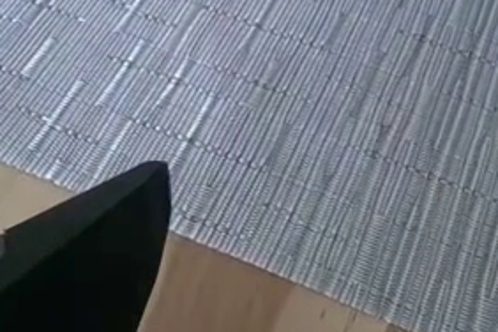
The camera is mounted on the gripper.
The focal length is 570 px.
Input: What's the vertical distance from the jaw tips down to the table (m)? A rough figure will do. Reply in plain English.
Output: The drop is 0.09m.
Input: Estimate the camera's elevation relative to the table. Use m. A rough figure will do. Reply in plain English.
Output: The camera is at 0.19m.
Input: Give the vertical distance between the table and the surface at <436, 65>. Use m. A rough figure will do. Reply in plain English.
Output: Its height is 0.00m.
